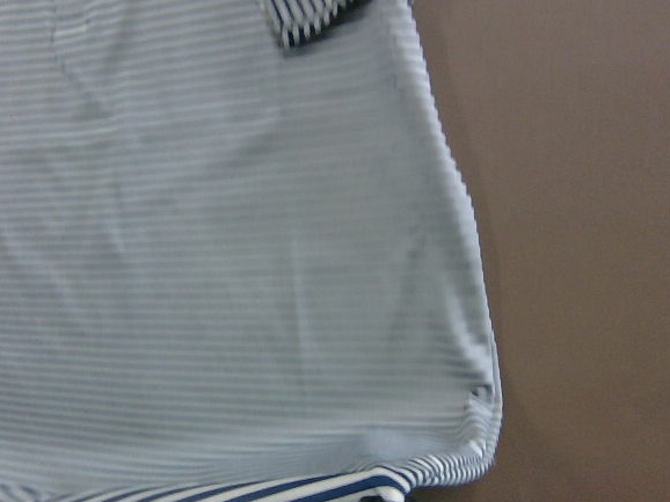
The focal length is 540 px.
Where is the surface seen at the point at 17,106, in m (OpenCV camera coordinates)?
(-0.206, -0.094, 0.350)

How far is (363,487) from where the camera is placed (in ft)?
0.68

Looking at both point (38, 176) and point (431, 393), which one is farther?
point (38, 176)

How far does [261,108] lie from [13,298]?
213 millimetres

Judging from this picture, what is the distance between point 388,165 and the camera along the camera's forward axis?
0.29 metres

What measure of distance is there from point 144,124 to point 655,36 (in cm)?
28.3

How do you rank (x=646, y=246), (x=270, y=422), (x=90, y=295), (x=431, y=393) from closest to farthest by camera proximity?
1. (x=646, y=246)
2. (x=431, y=393)
3. (x=270, y=422)
4. (x=90, y=295)

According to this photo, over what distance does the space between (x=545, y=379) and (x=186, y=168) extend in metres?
0.23

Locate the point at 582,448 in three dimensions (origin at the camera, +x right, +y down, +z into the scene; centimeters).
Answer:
(12.9, 10.3, 27.9)

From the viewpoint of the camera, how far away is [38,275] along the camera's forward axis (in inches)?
13.94

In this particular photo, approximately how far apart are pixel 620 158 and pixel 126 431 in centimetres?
33.0

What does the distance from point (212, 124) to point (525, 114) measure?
0.18m

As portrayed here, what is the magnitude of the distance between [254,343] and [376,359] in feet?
0.24

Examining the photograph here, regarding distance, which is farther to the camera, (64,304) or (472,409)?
(64,304)

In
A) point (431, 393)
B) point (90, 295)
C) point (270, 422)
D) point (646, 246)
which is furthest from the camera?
point (90, 295)

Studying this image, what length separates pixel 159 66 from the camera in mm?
322

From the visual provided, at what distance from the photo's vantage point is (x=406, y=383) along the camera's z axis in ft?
0.98

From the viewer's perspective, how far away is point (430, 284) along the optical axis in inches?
11.40

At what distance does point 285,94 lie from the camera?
305mm

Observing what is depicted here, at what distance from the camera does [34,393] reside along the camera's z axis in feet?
1.20

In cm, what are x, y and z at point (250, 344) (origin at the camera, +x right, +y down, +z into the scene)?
(-5.0, 5.6, 32.2)

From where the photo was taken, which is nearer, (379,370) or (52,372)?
(379,370)

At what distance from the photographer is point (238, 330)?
1.060 feet
